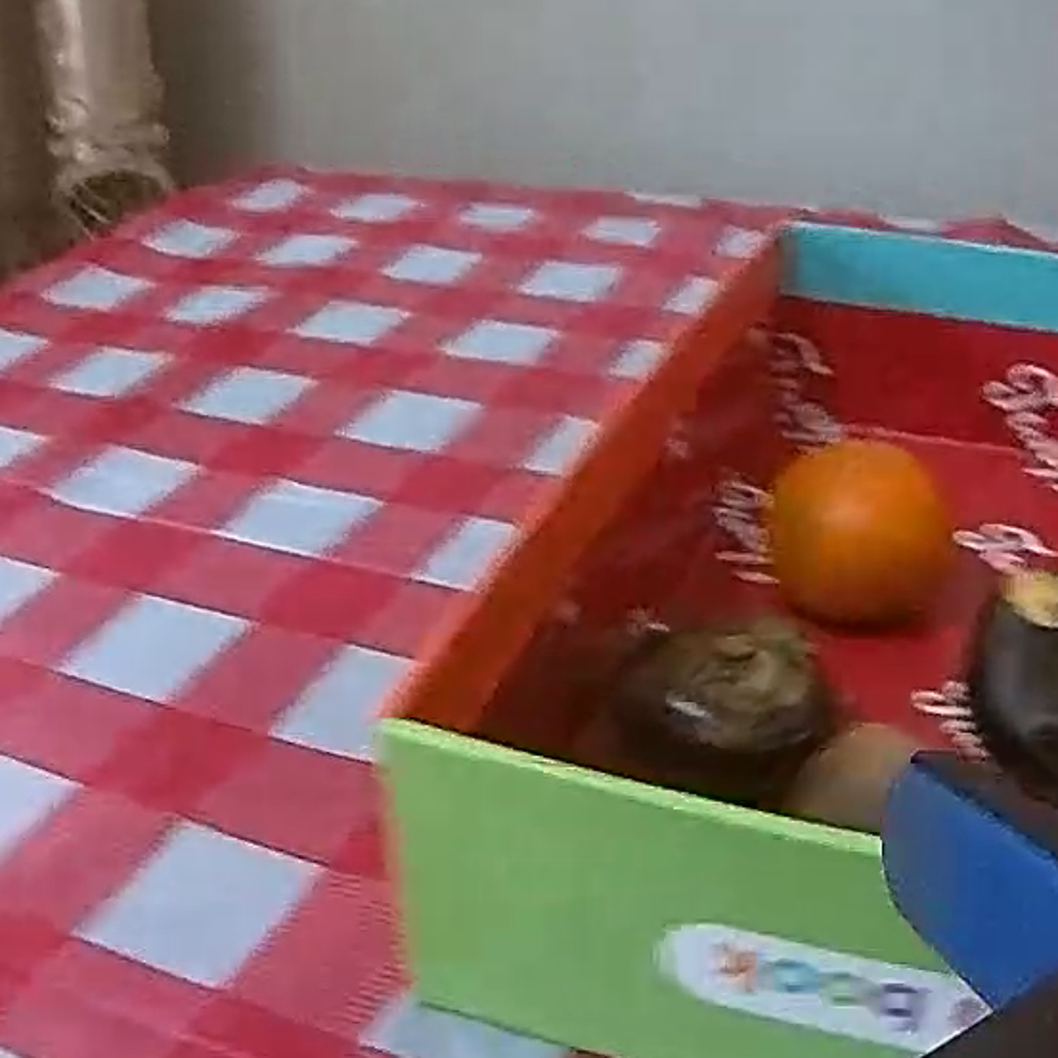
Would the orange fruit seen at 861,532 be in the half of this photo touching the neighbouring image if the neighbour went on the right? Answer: Yes
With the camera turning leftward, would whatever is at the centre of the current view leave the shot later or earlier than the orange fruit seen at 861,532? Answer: Later
